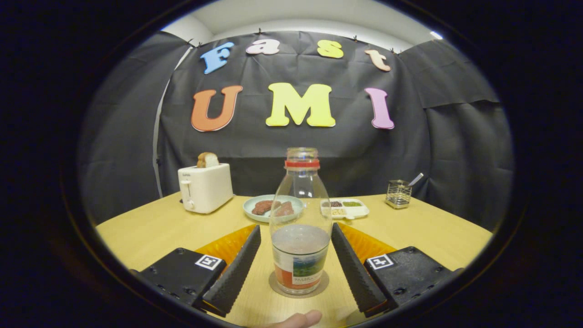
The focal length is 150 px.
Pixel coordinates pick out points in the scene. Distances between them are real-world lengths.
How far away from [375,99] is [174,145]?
1210 mm

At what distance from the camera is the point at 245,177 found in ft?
2.23

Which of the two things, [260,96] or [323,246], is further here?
[260,96]

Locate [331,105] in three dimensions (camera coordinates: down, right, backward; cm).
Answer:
(-38.1, 18.7, -69.1)

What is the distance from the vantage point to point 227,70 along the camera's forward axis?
2.109 ft

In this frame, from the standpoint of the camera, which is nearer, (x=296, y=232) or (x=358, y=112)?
(x=296, y=232)

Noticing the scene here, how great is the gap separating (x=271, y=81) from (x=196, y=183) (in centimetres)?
68.2

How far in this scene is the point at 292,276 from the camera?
0.11 m

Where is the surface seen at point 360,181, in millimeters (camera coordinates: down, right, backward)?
(67, 339, -723)

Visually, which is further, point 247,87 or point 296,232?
point 247,87

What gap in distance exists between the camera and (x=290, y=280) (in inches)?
4.56

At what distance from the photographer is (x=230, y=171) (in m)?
0.67

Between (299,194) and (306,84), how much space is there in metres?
0.79

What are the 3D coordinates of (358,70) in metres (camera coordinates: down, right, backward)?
(-0.725, 0.402, -0.682)

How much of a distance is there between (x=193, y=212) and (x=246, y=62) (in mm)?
957

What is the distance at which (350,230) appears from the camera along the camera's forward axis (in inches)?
4.88

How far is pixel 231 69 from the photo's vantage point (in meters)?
0.64

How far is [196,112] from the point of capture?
64.8 cm

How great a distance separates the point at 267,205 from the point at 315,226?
15.51 inches

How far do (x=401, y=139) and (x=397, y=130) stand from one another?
66 mm

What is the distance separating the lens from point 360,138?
69.9 cm
